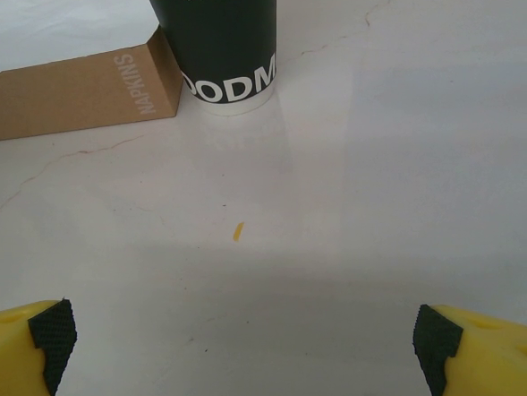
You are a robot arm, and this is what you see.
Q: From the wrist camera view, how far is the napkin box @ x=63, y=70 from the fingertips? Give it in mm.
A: Close to 218 mm.
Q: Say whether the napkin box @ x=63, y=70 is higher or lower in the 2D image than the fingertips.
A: The napkin box @ x=63, y=70 is higher in the 2D image.
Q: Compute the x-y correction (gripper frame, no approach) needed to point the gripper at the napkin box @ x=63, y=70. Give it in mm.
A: Go 121 mm left and 41 mm up.
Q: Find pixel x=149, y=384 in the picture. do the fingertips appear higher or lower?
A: The fingertips are higher in the picture.
